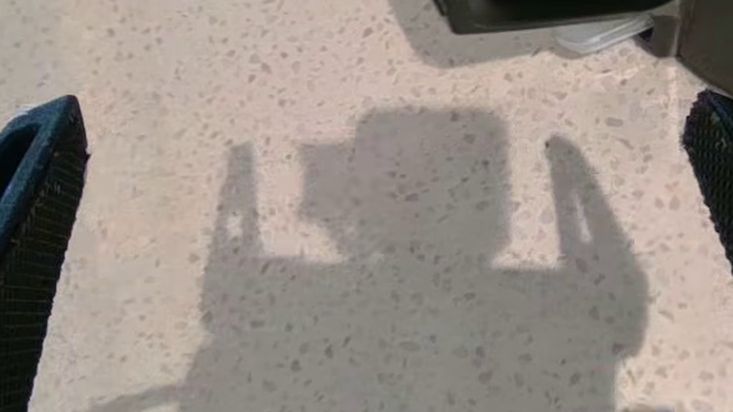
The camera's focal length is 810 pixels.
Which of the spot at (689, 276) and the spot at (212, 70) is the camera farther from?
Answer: spot at (212, 70)
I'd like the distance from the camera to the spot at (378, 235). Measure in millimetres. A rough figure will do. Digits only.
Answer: 281
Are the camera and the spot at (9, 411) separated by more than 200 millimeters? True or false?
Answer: false
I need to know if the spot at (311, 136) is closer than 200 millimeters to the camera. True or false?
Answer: false
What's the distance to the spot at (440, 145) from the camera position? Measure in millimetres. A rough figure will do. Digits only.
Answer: 280
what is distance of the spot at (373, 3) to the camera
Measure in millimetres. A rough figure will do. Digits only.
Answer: 298
